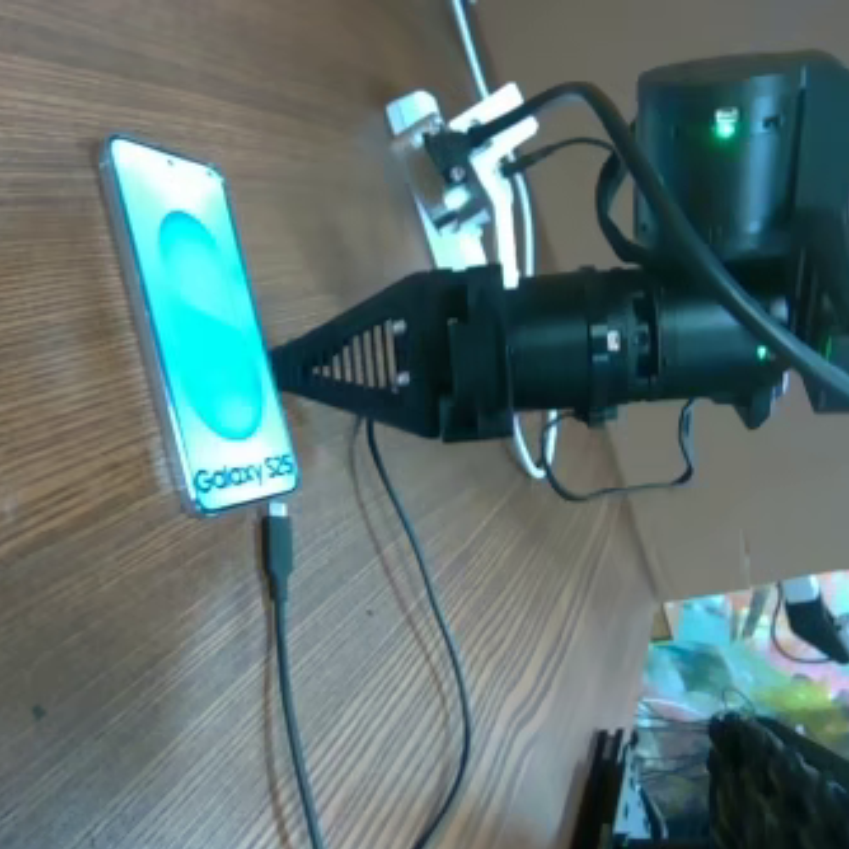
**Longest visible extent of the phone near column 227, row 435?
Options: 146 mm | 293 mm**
146 mm

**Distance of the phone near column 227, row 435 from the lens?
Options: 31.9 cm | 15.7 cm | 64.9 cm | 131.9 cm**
31.9 cm

